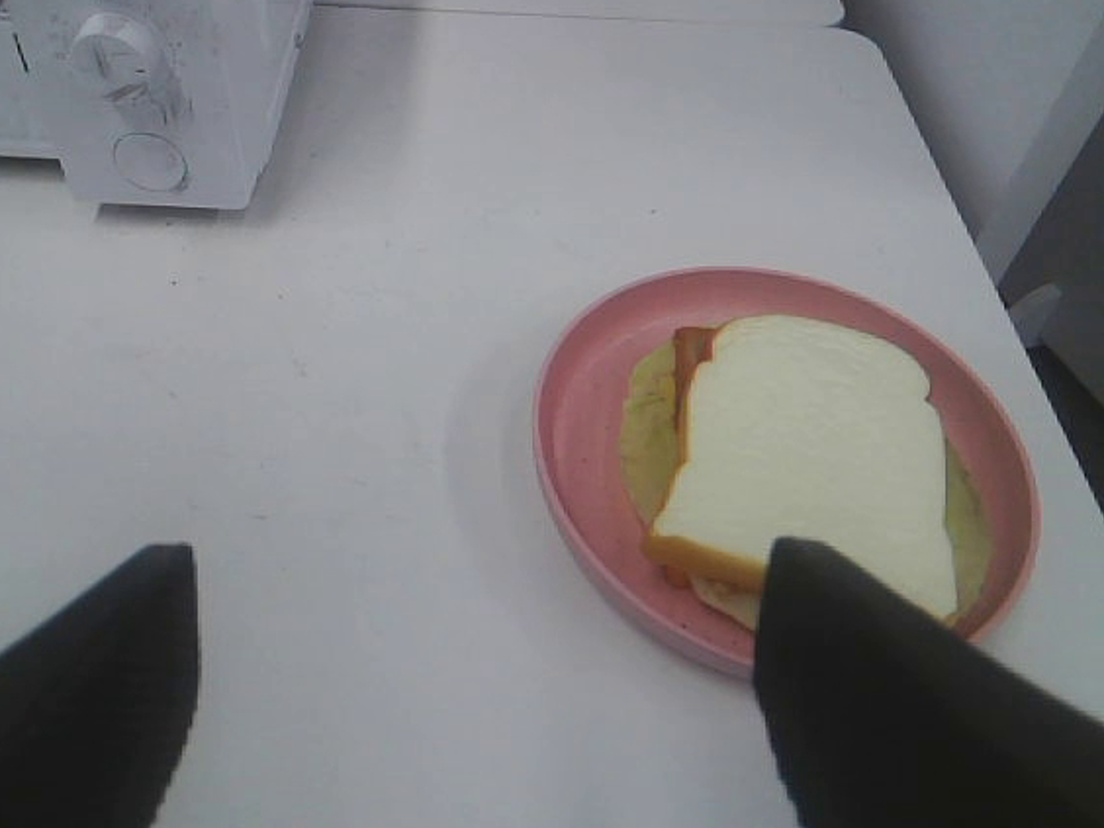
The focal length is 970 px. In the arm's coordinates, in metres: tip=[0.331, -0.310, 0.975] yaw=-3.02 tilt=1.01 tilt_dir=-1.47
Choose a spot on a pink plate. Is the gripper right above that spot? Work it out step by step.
Pink plate: at (582, 367)
Where the gripper would land: below the image
Gap right in the image ≈ 0.065 m
Gap up in the image ≈ 0.223 m
Image right, in the arm's axes = (cos(yaw), sin(yaw)) = (cos(-3.02), sin(-3.02)) = (-0.993, -0.121)
Image up, in the arm's axes = (-sin(yaw), cos(yaw)) = (0.121, -0.993)
Move = gap right * image right + gap up * image up = 0.065 * (-0.993, -0.121) + 0.223 * (0.121, -0.993) = (-0.038, -0.229) m
New position = tip + move = (0.331, -0.310) + (-0.038, -0.229) = (0.293, -0.539) m
Distance to move = sqrt((-0.038)^2 + (-0.229)^2) = 0.232 m
Lined up (within 0.02 m)? 0.232 >= 0.02, so no
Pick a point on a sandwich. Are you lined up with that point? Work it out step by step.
Sandwich: at (807, 460)
Where the gripper would land: below the image
Gap right in the image ≈ 0.142 m
Gap up in the image ≈ 0.150 m
Image right, in the arm's axes = (cos(yaw), sin(yaw)) = (cos(-3.02), sin(-3.02)) = (-0.993, -0.121)
Image up, in the arm's axes = (-sin(yaw), cos(yaw)) = (0.121, -0.993)
Move = gap right * image right + gap up * image up = 0.142 * (-0.993, -0.121) + 0.150 * (0.121, -0.993) = (-0.123, -0.166) m
New position = tip + move = (0.331, -0.310) + (-0.123, -0.166) = (0.208, -0.476) m
Distance to move = sqrt((-0.123)^2 + (-0.166)^2) = 0.207 m
Lined up (within 0.02 m)? 0.207 >= 0.02, so no
